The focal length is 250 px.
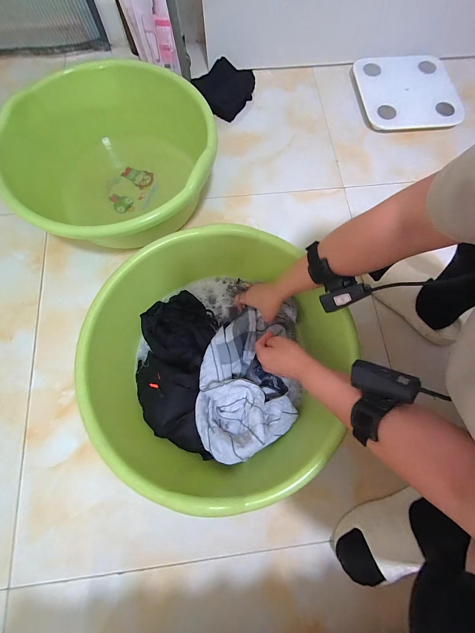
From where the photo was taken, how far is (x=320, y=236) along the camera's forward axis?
0.67m

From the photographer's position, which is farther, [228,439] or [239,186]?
[239,186]

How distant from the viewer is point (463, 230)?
233 mm

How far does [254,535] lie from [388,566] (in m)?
0.24

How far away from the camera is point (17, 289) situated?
58.8 cm

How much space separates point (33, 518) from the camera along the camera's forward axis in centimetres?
49.0

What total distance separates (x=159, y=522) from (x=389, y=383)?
49.8cm

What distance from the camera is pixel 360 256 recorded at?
33.5cm

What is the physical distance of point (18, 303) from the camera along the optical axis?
0.58 meters

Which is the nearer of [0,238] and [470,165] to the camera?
[470,165]

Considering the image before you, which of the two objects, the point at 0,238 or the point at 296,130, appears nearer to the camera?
the point at 0,238

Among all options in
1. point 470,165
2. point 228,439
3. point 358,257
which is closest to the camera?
point 470,165

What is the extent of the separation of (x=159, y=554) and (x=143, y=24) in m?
1.23

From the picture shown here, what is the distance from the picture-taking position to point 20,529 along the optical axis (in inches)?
19.20

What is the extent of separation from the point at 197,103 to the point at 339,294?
564mm

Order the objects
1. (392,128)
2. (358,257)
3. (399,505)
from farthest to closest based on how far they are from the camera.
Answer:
(392,128)
(399,505)
(358,257)

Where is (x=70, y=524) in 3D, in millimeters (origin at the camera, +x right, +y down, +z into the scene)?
(-316, 394, 484)

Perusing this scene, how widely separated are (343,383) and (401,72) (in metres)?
0.98

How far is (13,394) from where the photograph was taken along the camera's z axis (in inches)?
21.47

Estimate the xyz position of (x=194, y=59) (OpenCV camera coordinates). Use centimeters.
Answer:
(-14.0, -82.8, 78.8)

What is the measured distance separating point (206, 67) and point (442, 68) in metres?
0.74

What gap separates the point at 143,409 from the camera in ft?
1.56

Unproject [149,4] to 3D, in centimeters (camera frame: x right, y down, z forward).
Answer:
(-22.0, -78.4, 61.4)
